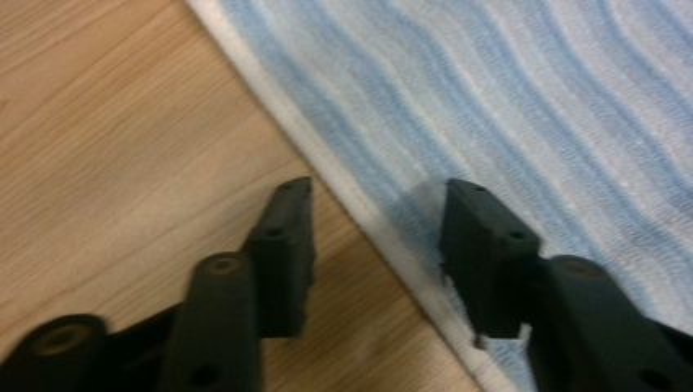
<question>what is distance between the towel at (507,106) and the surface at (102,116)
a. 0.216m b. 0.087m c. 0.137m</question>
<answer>c</answer>
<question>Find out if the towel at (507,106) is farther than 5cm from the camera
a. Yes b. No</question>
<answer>a</answer>
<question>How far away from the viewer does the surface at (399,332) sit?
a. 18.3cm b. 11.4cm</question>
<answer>b</answer>
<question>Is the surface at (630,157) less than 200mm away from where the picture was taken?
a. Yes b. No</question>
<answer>a</answer>
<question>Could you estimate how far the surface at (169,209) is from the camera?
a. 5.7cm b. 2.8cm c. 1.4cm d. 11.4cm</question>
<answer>d</answer>
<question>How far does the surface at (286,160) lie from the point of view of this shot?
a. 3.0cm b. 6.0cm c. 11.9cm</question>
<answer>c</answer>
